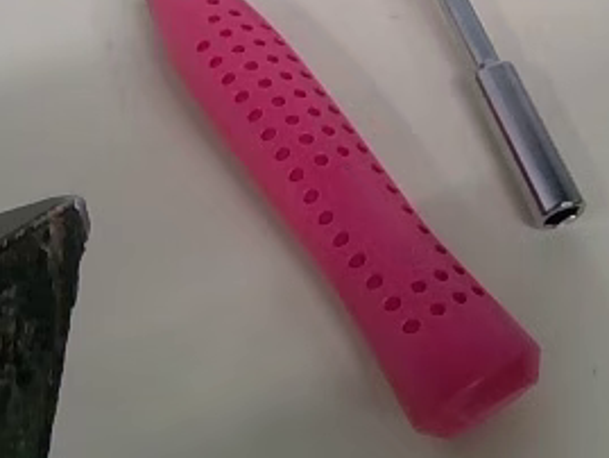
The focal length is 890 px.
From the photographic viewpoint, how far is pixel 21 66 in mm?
159

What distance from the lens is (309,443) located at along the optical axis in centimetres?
12.9

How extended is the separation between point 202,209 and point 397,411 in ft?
0.15

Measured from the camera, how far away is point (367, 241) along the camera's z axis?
0.445ft

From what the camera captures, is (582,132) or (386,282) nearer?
(386,282)

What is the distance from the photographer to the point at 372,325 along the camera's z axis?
13.3 cm

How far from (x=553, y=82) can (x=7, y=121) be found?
0.328 ft

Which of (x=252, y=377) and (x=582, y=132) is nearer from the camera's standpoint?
(x=252, y=377)

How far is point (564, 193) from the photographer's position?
148mm

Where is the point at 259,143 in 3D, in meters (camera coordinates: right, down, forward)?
(-0.007, -0.014, 0.145)

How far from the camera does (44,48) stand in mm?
162

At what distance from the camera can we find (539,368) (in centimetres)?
13.9

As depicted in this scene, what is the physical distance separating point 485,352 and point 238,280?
39 mm

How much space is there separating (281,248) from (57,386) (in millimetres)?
56

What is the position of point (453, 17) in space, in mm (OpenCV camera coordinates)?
(29, -41, 168)

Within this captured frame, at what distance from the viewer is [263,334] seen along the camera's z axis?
136 mm

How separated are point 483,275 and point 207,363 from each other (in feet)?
0.16

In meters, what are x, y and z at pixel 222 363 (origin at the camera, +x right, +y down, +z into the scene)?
(-0.012, 0.020, 0.133)

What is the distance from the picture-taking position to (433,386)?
0.13m

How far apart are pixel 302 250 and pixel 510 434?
0.138 feet
